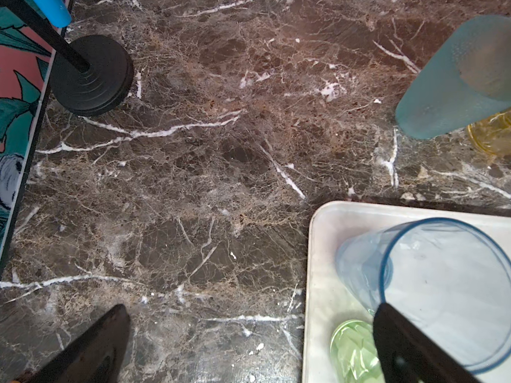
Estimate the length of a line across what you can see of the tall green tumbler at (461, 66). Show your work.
Physical size ≈ 7.4 cm
Opposite edges: (448, 38), (486, 117)
Size in pixels = √((486 − 448)² + (117 − 38)²) = 88 px
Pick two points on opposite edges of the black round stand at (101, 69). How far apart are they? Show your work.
Physical size ≈ 11.1 cm
Opposite edges: (55, 95), (128, 55)
Size in pixels = √((128 − 55)² + (95 − 55)²) = 83 px
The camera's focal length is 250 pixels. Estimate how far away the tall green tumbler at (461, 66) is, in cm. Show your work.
Depth = focal length × physical size ÷ size in pixels = 250 × 7.4 ÷ 88 = 21.0 cm
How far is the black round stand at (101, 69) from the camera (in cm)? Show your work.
Depth = focal length × physical size ÷ size in pixels = 250 × 11.1 ÷ 83 = 33.4 cm
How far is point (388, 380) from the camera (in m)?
0.086
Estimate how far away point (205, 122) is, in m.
0.335
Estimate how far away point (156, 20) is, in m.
0.373
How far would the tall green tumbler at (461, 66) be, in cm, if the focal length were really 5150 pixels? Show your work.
Depth = focal length × physical size ÷ size in pixels = 5150 × 7.4 ÷ 88 = 433.1 cm
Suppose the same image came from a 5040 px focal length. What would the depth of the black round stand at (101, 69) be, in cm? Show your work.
Depth = focal length × physical size ÷ size in pixels = 5040 × 11.1 ÷ 83 = 674.0 cm
